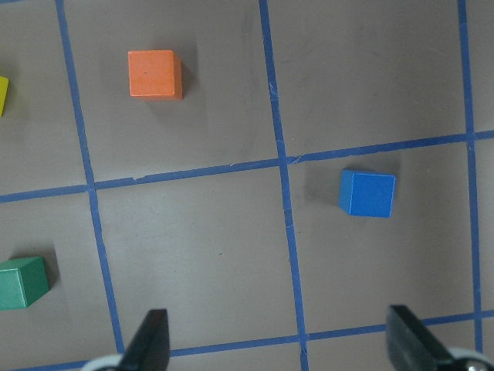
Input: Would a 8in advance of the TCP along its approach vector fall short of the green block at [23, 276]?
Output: yes
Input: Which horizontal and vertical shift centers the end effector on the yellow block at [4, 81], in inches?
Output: left 12.0, up 6.0
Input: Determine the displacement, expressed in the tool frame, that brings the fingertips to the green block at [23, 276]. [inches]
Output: left 11.0, down 3.1, forward 10.0
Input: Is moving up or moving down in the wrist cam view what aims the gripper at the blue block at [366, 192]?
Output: up
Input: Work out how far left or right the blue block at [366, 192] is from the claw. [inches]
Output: right 4.7
